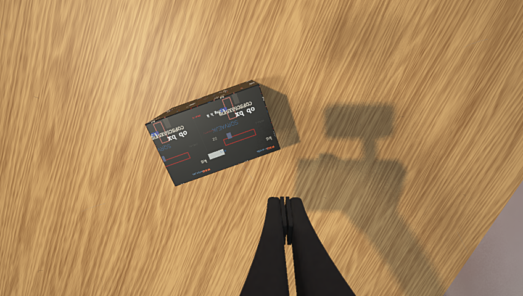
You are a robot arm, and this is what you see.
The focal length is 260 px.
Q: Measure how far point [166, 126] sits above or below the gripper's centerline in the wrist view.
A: 0.3 centimetres up
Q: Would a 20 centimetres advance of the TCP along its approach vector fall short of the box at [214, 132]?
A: nope
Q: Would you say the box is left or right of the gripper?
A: left
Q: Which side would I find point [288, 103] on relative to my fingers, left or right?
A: right
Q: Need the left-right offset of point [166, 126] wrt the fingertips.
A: 8.1 centimetres to the left
